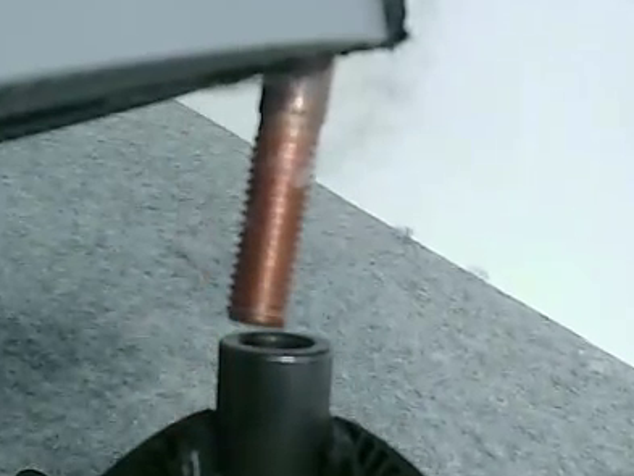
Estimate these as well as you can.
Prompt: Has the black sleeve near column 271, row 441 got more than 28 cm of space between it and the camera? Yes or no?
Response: No

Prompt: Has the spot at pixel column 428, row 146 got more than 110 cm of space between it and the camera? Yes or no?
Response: No

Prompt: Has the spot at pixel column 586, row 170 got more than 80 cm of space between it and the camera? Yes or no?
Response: No

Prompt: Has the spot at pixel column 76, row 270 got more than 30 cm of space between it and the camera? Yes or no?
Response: Yes

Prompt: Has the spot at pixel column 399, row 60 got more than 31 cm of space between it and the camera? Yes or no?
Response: Yes

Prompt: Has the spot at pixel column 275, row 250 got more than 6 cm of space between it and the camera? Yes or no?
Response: Yes

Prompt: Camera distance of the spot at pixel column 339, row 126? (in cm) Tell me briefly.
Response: Looks like 55.4 cm.

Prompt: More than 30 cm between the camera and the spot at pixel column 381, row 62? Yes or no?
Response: Yes

